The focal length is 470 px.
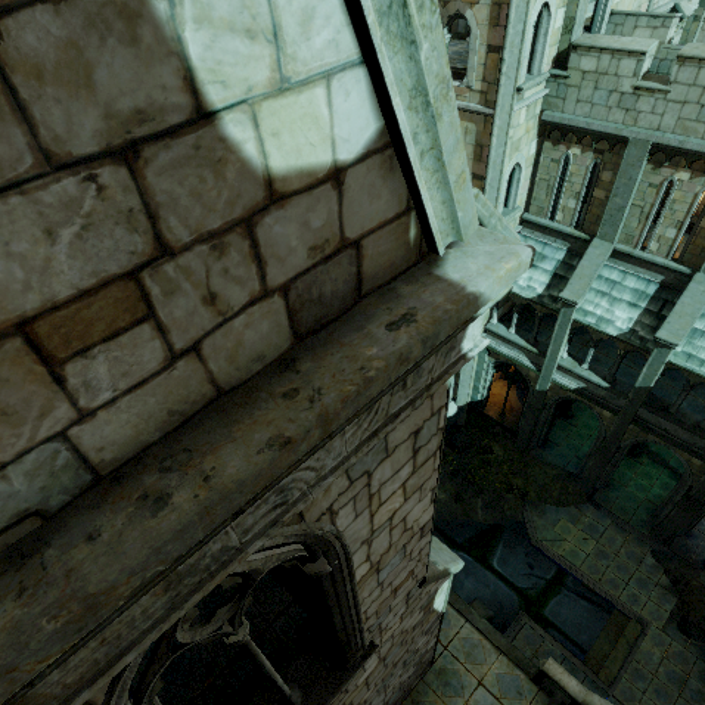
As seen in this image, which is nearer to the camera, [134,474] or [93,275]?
[93,275]

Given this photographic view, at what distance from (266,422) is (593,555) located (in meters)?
22.4

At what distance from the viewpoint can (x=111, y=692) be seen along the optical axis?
240 cm

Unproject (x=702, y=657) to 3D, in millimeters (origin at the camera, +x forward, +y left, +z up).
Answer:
(17205, -12505, -10940)

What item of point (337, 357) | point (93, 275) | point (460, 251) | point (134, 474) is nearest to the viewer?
point (93, 275)

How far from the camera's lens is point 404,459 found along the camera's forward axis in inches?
152

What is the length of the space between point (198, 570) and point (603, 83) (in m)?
16.9

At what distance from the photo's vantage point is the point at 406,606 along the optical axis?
663 centimetres

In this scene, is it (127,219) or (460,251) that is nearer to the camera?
(127,219)

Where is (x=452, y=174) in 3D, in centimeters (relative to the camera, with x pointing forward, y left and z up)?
(217, -44, 80)

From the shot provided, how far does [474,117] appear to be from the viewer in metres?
15.1

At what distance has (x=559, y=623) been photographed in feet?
60.4

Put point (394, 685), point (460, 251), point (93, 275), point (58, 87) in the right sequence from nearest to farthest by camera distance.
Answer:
point (58, 87) < point (93, 275) < point (460, 251) < point (394, 685)

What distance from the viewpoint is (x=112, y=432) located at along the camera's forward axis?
1.63 metres

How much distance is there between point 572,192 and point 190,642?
17738 mm

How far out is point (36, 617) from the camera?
53.7 inches

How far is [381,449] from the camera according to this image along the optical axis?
3445 mm

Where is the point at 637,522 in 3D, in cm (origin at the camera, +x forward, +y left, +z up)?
(2056, -1216, -732)

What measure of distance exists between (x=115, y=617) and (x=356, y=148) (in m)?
1.93

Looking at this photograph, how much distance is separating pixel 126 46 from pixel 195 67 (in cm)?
19

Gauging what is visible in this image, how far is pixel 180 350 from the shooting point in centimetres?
168

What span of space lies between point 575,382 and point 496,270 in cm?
1875
